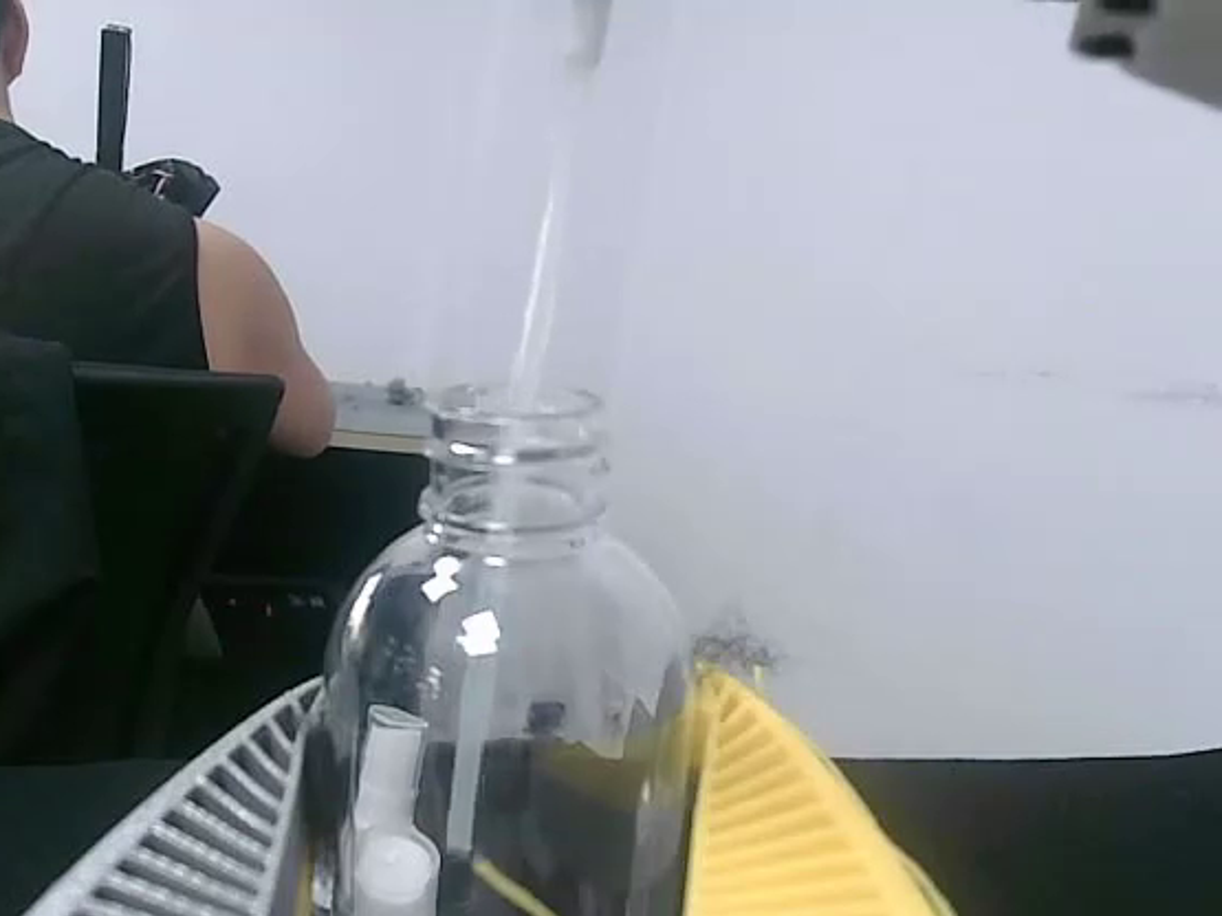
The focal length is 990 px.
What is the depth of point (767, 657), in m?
1.227
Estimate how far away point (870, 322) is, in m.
1.146
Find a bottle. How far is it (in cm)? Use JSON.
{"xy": [509, 626], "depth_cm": 10.4}
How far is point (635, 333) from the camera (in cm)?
167.6
